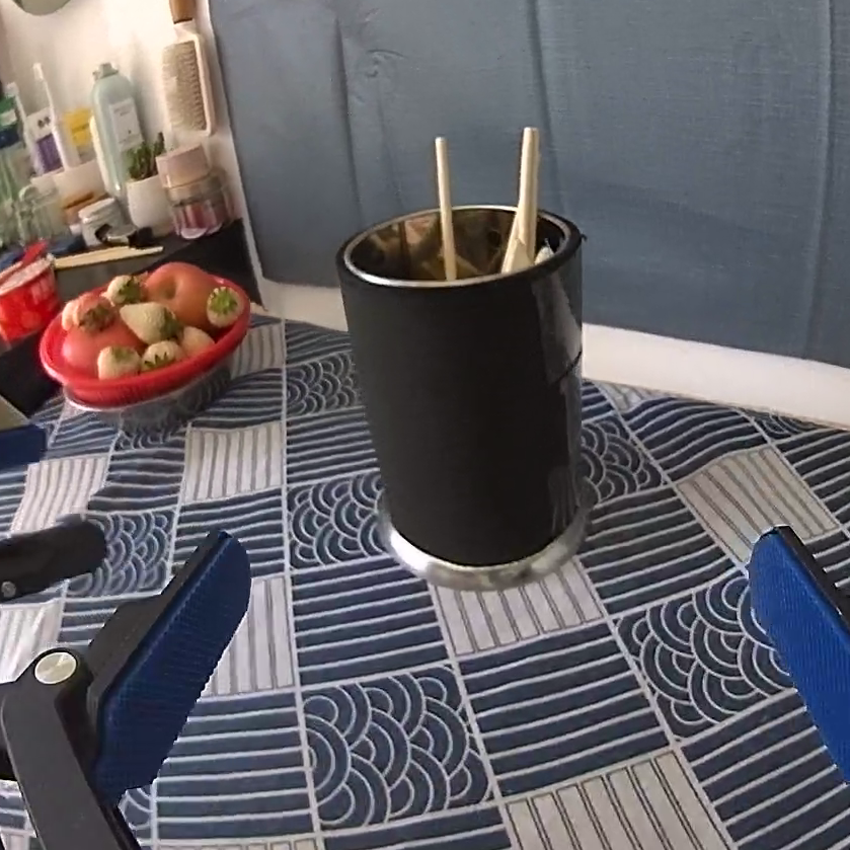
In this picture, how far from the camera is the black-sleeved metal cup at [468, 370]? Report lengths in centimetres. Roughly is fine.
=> 24
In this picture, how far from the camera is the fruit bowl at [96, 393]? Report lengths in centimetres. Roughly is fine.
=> 38
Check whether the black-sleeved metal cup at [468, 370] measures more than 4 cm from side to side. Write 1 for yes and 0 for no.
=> 1
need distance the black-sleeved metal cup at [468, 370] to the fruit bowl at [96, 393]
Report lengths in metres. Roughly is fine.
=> 0.31
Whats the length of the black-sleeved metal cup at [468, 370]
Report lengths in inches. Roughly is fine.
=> 7
